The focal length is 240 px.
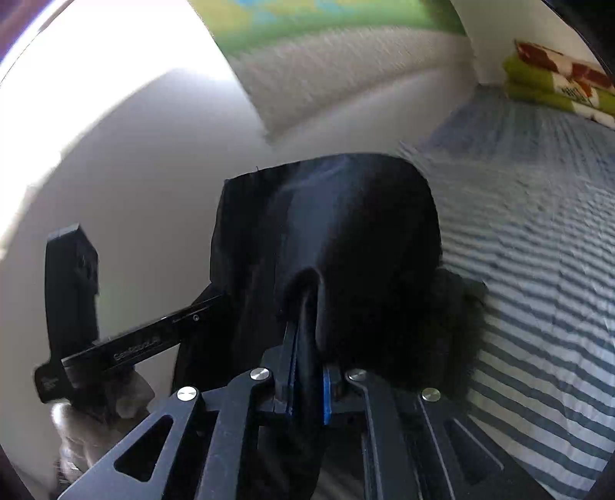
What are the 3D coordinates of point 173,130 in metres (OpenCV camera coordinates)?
(-0.203, -0.212, 0.271)

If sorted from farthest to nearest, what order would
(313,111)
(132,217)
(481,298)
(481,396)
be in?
(313,111) → (132,217) → (481,298) → (481,396)

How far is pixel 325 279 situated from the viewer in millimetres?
101

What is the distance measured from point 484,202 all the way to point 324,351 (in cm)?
35.6

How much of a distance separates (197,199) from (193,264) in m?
0.11

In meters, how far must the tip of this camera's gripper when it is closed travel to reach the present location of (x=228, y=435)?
0.08

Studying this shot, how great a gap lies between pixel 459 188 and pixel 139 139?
0.52 metres

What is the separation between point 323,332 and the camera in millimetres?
98

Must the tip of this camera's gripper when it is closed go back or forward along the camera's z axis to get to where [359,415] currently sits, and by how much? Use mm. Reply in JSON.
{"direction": "back", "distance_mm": 64}

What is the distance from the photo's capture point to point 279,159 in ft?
1.33

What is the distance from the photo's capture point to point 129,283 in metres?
0.31

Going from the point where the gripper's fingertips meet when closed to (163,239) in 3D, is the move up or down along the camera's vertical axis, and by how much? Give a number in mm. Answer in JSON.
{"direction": "up", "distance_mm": 88}

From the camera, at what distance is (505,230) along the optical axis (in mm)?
236

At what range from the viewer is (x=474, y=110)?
588 millimetres

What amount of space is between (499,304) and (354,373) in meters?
0.21

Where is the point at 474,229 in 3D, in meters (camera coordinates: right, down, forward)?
(0.225, -0.056, 0.266)

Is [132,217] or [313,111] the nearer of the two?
[132,217]

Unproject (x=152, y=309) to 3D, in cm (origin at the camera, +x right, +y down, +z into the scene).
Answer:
(-27.5, 6.7, 35.3)

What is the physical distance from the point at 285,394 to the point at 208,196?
360mm

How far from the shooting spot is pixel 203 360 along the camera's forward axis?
0.18 metres

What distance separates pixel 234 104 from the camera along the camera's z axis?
0.31 m

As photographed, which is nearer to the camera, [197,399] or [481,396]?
[197,399]

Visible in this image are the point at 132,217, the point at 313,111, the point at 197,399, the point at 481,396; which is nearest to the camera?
the point at 197,399

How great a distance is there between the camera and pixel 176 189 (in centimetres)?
31.5

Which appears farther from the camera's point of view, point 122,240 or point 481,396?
point 122,240

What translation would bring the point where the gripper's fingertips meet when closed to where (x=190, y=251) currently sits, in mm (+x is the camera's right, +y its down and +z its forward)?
(-201, -69, 239)

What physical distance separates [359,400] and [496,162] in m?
0.52
